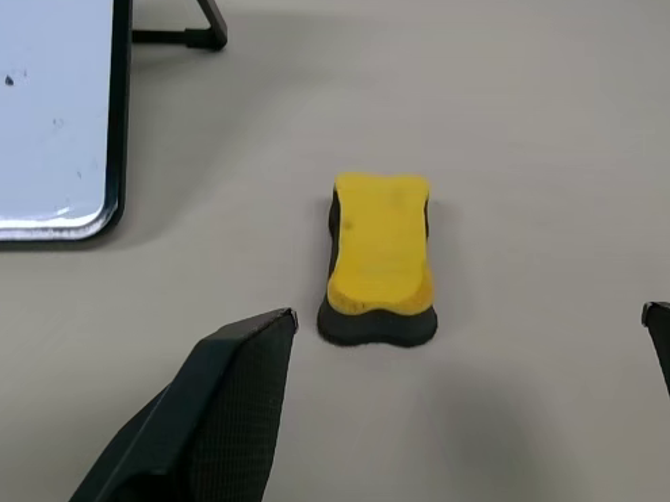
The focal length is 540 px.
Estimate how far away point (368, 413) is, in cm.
14.5
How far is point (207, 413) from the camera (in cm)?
6.4
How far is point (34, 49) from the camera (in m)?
0.18
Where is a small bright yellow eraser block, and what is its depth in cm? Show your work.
Location: (381, 272)
Edges: (339, 244), (425, 244)
Span in the image = 425 − 339 = 86 px
Actual span ≈ 2.8 cm
Distance from the camera = focal length × actual span ÷ span in the image = 540 × 2.8 ÷ 86 = 17.6 cm
